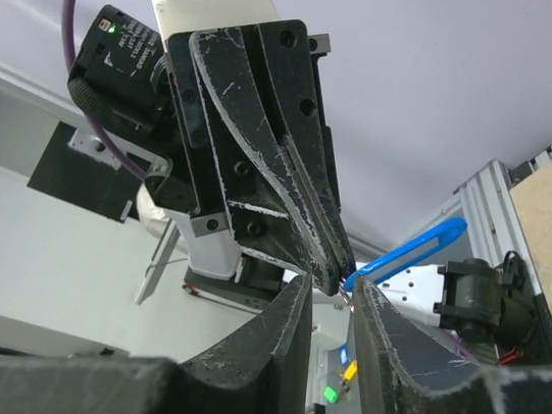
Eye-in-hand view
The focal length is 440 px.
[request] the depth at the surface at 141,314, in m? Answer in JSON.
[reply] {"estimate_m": 2.695}
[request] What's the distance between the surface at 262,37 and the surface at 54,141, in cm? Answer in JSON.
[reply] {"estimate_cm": 105.2}
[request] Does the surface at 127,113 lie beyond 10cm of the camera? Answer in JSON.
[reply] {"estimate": true}
